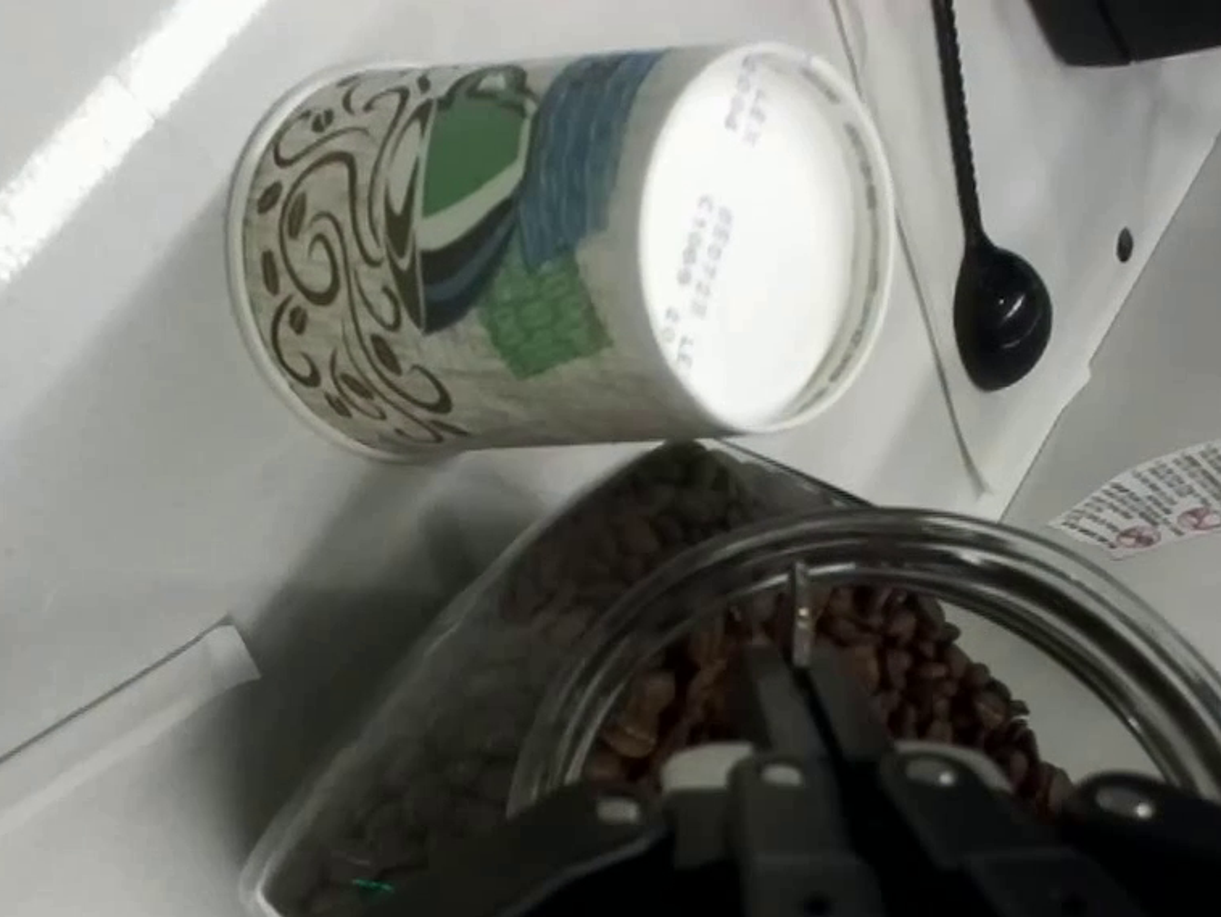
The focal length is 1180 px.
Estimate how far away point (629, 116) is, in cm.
17.8
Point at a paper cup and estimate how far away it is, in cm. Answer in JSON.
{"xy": [561, 247], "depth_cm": 18.5}
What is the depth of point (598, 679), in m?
0.186
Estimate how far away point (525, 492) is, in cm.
31.0
